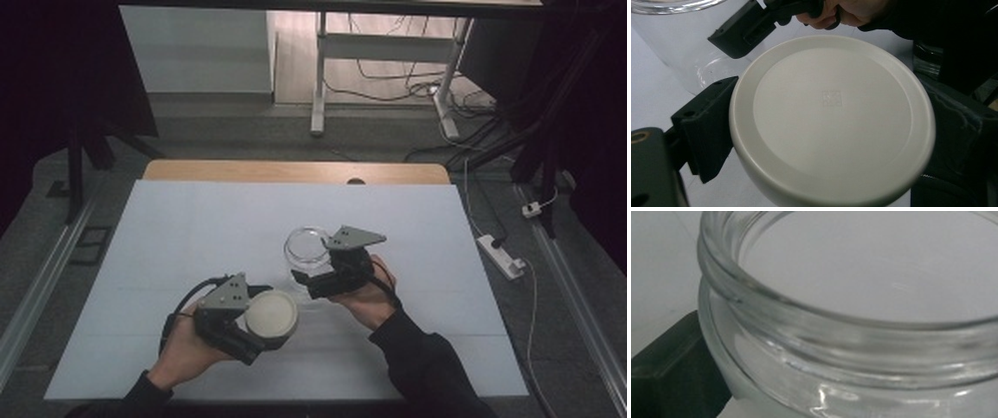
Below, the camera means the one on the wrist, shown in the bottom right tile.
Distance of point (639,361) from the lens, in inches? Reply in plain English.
Point (639,361) sits 3 in from the camera.
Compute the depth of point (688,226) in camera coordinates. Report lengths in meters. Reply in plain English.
The camera is separated from point (688,226) by 0.34 m.
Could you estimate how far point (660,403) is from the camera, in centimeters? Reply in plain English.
From the viewpoint of this photo, point (660,403) is 7 cm away.
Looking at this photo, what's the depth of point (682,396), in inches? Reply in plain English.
Point (682,396) has a depth from the camera of 3 in.
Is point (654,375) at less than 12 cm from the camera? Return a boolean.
True
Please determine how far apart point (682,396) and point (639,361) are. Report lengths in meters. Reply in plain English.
The 3D distance between point (682,396) and point (639,361) comes to 0.01 m.
